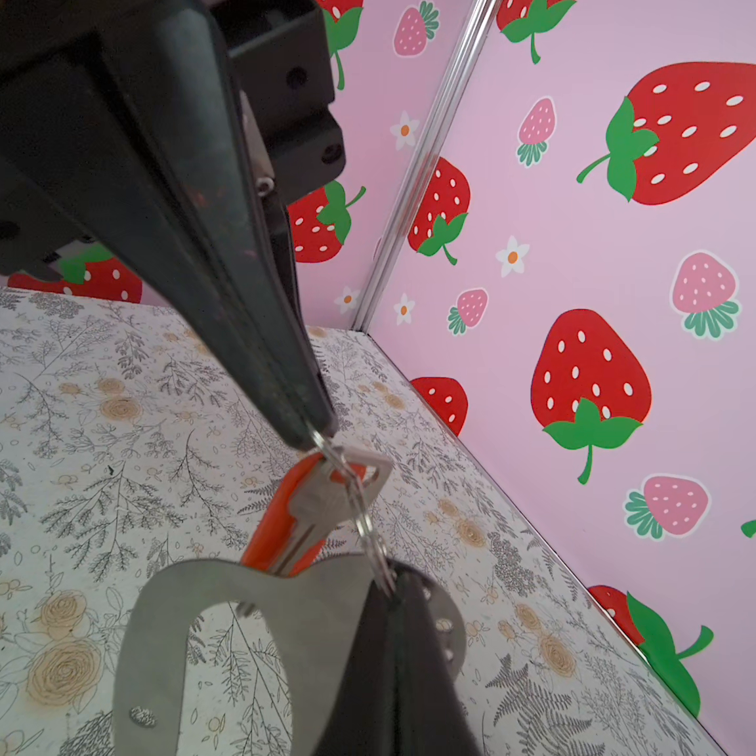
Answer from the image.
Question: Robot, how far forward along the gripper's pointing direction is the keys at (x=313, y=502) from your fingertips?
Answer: 1.3cm

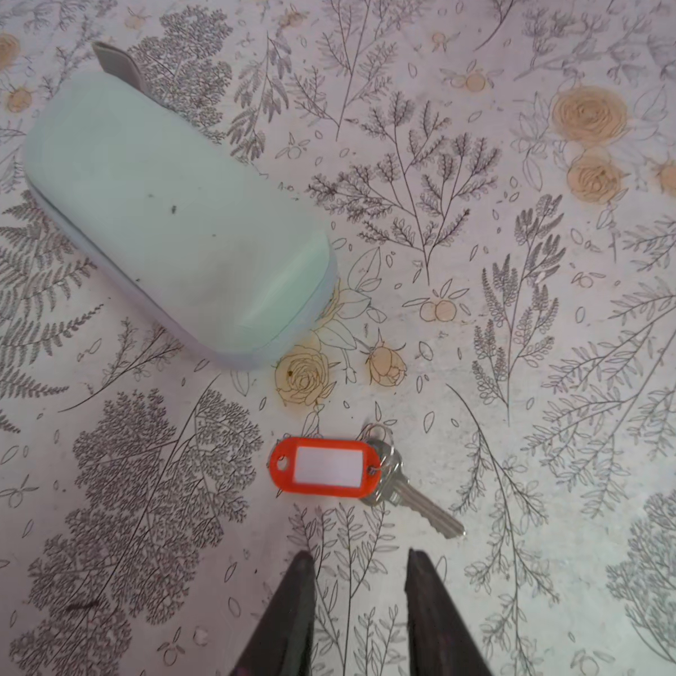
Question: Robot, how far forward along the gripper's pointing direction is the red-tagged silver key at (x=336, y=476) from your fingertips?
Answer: 6.1cm

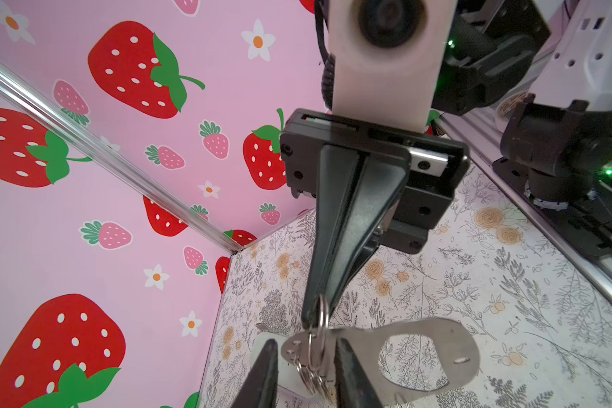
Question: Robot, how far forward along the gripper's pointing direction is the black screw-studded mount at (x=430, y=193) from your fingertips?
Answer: 6.0cm

